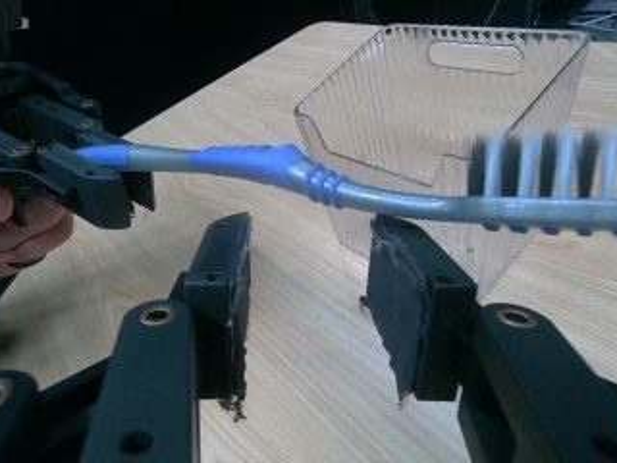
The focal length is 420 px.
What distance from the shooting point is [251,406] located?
22.4 cm

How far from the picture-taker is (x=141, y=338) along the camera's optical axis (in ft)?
0.20

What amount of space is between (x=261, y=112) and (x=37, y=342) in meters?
0.32

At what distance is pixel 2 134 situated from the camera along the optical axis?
15.7 cm

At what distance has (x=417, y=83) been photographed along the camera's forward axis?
0.27 m

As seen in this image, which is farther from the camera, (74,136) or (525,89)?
(525,89)

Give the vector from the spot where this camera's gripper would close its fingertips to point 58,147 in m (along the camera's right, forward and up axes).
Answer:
(-0.094, 0.040, 0.039)

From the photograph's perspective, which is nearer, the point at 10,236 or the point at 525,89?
the point at 10,236

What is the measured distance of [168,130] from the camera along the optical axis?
504mm

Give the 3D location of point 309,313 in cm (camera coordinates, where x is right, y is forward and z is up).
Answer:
(0.0, 26.0, -5.0)

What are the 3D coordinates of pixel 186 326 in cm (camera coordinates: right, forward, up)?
(-2.0, 6.5, -1.5)

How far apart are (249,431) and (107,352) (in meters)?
0.12

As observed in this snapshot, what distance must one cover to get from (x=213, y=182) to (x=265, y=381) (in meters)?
0.22

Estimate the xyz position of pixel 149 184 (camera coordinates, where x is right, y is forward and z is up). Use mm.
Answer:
(-65, 166, 19)

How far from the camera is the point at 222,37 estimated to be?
3.620ft

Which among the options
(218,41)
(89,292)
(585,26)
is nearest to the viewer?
(89,292)

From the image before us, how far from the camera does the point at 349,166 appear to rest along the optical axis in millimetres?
224

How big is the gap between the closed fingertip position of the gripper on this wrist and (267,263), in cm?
19.0

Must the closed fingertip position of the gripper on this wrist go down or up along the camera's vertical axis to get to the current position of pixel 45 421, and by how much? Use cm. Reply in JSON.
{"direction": "down", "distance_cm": 2.1}

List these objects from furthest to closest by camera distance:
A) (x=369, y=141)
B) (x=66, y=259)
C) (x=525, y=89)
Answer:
(x=66, y=259)
(x=369, y=141)
(x=525, y=89)

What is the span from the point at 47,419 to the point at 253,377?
0.611ft

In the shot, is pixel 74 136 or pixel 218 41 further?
pixel 218 41

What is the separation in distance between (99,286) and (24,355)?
7.1 cm

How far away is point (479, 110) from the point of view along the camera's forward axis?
0.839 ft

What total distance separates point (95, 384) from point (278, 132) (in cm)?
39.5

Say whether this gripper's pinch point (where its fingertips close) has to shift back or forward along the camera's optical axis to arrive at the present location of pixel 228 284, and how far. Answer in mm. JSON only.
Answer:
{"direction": "back", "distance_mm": 40}

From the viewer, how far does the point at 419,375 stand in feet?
0.25
